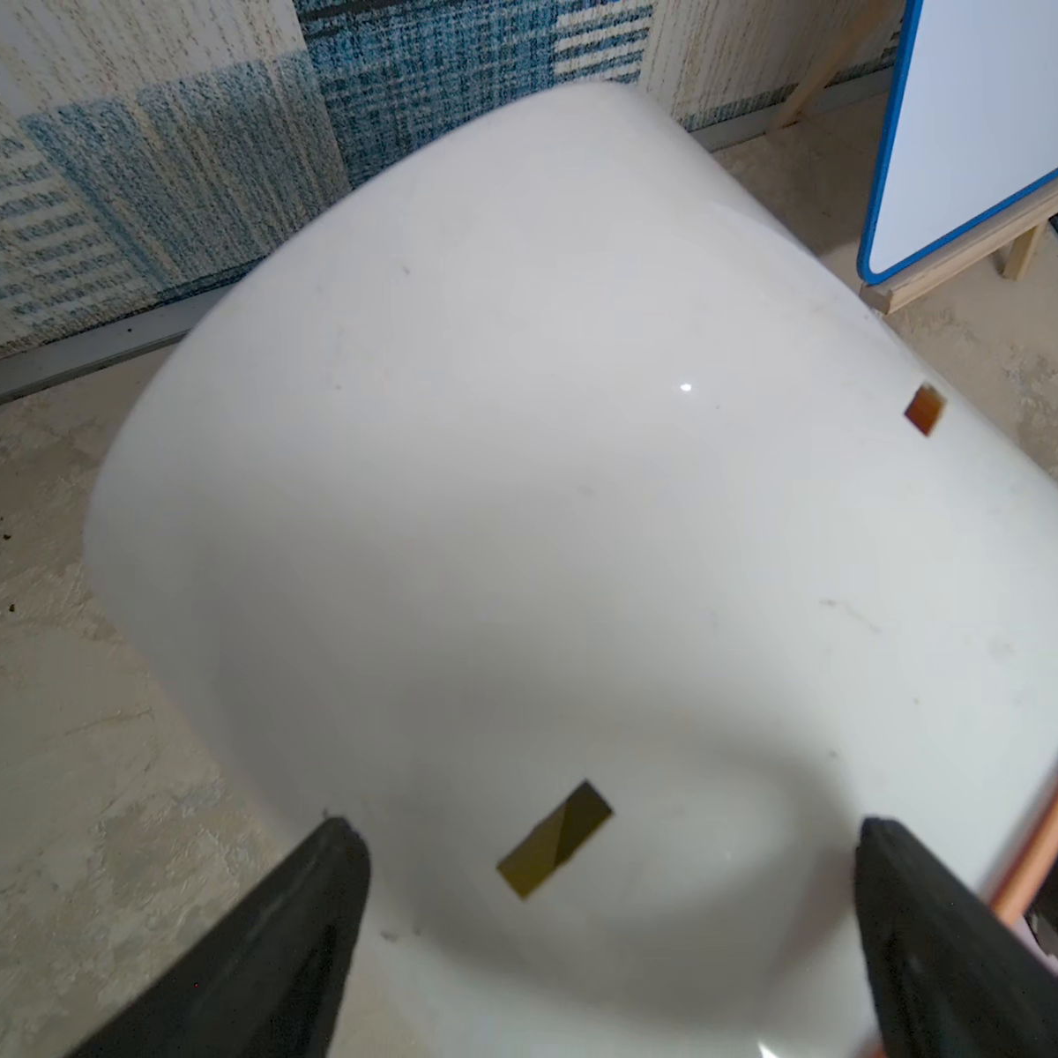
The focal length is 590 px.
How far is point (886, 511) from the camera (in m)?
0.117
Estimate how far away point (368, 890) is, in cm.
9.8
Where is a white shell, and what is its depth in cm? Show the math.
Position in the image: (576, 457)
Opposite edges: (294, 237), (852, 889)
Size in pixels = √((852 − 294)² + (889 − 237)²) = 858 px
Real size ≈ 15.5 cm
Depth = focal length × real size ÷ size in pixels = 590 × 15.5 ÷ 858 = 10.7 cm
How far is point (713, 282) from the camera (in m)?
0.128
